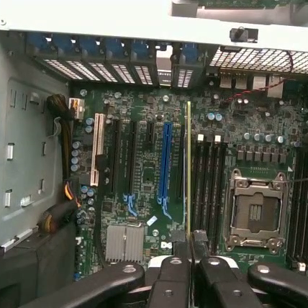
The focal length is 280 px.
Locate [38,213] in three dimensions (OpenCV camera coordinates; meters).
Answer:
(-0.118, 0.061, 0.297)

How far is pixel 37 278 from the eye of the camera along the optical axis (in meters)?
0.245

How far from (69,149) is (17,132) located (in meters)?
0.103

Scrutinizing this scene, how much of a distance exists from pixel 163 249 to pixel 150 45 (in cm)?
24.3

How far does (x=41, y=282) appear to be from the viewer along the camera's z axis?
0.252 m

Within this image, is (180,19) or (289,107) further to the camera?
(289,107)

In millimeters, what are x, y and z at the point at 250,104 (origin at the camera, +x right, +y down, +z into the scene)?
(119, -60, 340)

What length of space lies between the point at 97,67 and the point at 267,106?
0.207 m

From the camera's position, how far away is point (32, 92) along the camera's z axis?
26.5 centimetres

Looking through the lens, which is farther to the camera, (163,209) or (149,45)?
(163,209)

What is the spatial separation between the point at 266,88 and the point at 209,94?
2.94 inches

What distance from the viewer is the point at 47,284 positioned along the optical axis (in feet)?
0.873

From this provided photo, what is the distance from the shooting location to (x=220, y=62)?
0.948 ft

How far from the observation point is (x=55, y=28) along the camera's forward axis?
19.7 centimetres

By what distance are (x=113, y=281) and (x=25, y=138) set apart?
0.663ft

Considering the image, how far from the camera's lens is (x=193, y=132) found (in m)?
0.345

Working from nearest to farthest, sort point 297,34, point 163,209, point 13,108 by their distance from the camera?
point 297,34 → point 13,108 → point 163,209

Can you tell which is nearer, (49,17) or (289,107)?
(49,17)

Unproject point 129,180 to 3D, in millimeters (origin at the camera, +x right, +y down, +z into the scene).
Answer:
(-29, 32, 346)

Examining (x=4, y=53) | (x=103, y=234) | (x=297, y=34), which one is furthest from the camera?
(x=103, y=234)

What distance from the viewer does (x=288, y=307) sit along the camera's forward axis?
9.1 cm

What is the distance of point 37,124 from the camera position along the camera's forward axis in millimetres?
279

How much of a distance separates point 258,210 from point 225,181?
2.14 inches
